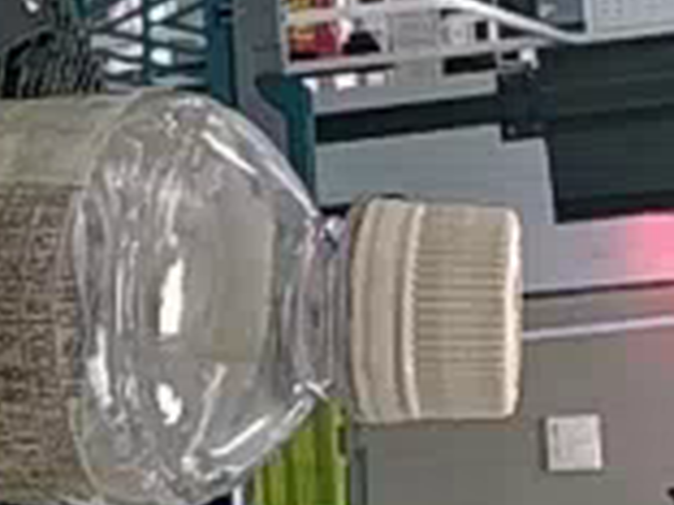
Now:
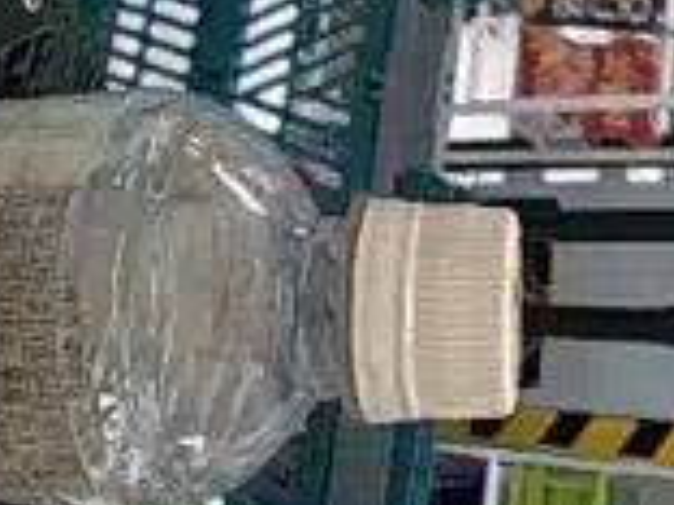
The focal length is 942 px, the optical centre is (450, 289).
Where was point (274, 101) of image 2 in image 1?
[132, 31]
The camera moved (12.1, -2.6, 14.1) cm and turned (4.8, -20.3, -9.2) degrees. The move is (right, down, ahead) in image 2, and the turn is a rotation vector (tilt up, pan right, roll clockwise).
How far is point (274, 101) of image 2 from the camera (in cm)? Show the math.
In image 1: (132, 31)
Lens distortion: small
Corrected for the turn = (132, 31) rotated by (-4.8, 20.3, 9.2) degrees = (514, 106)
Disparity in x = 514 − 274 = 240 px
Pixels from centre = 514 − 450 = 64 px
Depth = (focal length × move right − pixels from centre × move ahead) ÷ disparity = (942 × 12.1 − 64 × 14.1) ÷ 240 = (11398.2 − 902.4) ÷ 240 = 10495.8 ÷ 240 = 43.7 cm
